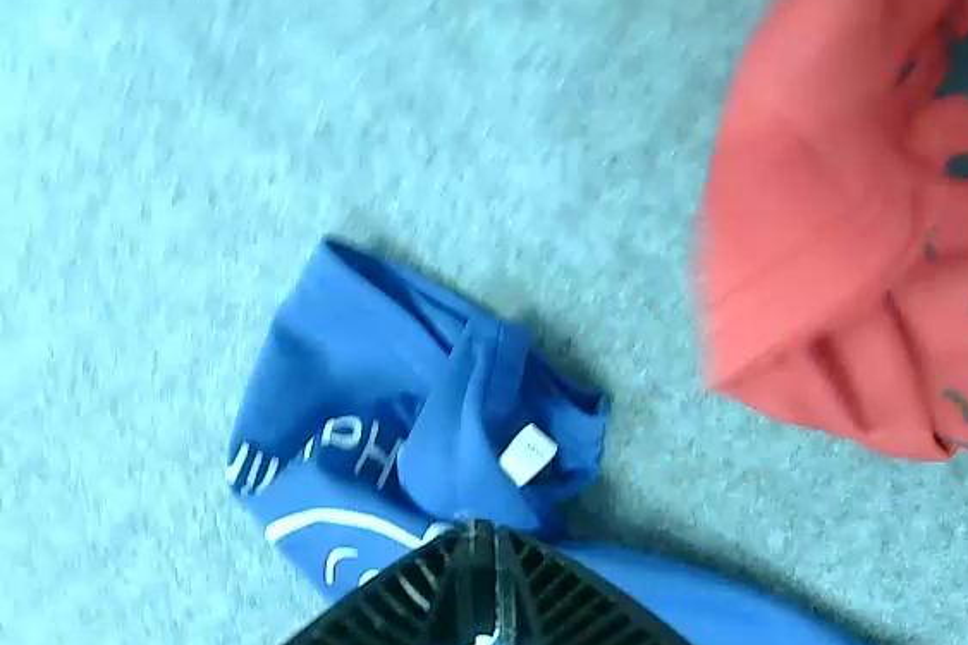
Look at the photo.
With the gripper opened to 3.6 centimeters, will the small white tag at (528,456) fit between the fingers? yes
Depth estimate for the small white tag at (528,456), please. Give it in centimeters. 24.5 centimeters
